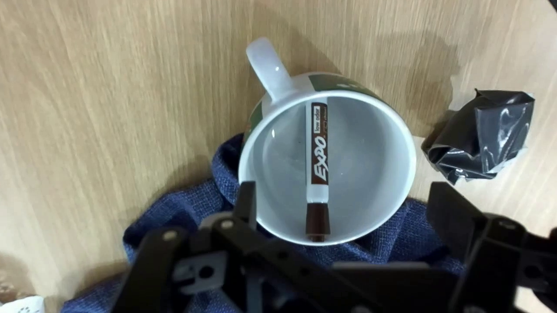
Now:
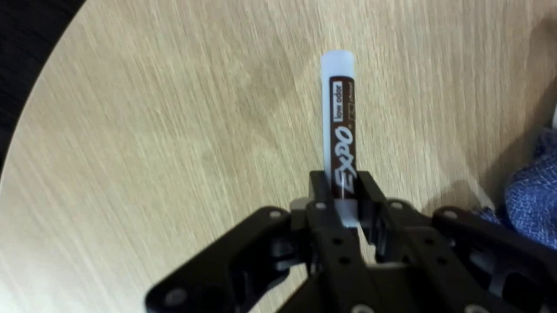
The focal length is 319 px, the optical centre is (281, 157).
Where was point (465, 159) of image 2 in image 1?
[205, 141]
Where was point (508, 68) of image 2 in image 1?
[235, 83]
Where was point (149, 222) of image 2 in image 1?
out of view
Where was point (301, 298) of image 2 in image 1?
on the gripper
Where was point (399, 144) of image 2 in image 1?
[156, 120]
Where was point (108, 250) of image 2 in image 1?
out of view
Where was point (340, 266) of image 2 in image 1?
on the gripper
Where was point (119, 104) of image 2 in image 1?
out of view
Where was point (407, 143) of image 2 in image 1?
[162, 120]
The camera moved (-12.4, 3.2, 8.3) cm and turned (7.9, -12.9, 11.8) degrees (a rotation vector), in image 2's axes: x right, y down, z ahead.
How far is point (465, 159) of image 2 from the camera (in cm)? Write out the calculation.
Same point in image 1: (205, 141)
Lens distortion: small
Without the rotation = (205, 141) rotated by (-7.9, 12.9, -11.8) degrees = (281, 193)
Shift in x = 281 − 465 = -184 px
Pixels from centre = 281 − 281 = 0 px
Depth = (focal length × move right − pixels from centre × move ahead) / shift = (319 × (-12.4) − 0 × 8.3) / (-184) = (-3955.6 − 0) / (-184) = -3955.6 / (-184) = 21.5 cm
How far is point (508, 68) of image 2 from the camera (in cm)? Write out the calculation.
Same point in image 1: (235, 83)
Lens distortion: small
Without the rotation = (235, 83) rotated by (-7.9, 12.9, -11.8) degrees = (298, 132)
Shift in x = 298 − 508 = -210 px
Pixels from centre = 298 − 281 = 17 px
Depth = (focal length × move right − pixels from centre × move ahead) / shift = (319 × (-12.4) − 17 × 8.3) / (-210) = (-3955.6 − 141.1) / (-210) = -4096.7 / (-210) = 19.5 cm
